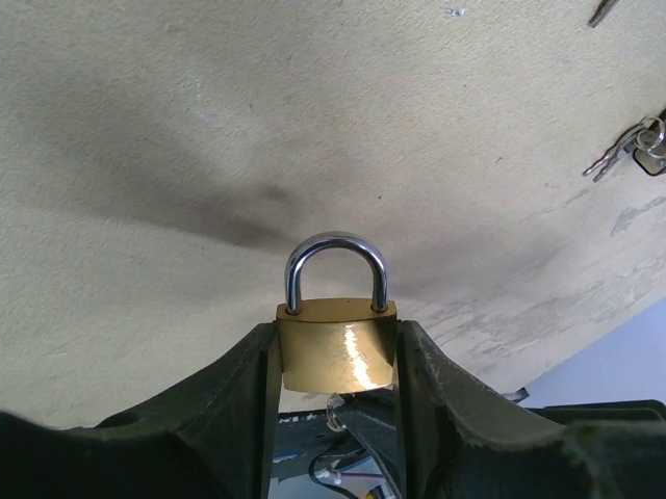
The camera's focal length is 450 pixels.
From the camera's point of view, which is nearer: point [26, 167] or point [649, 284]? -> point [26, 167]
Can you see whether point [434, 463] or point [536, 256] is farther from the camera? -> point [536, 256]
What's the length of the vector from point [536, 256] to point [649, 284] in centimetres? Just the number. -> 29
